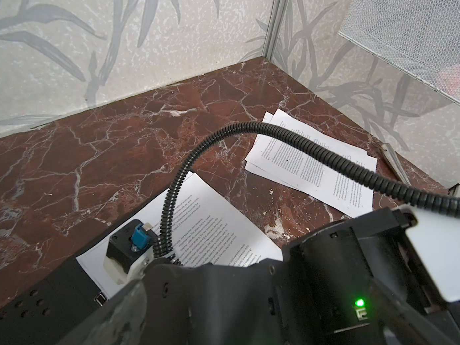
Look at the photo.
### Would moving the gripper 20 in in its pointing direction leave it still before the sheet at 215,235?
No

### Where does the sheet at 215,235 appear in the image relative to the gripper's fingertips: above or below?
The sheet at 215,235 appears above the gripper's fingertips in the image.

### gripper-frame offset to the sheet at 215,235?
The gripper should go 64 mm to the left, 182 mm down and 228 mm forward.

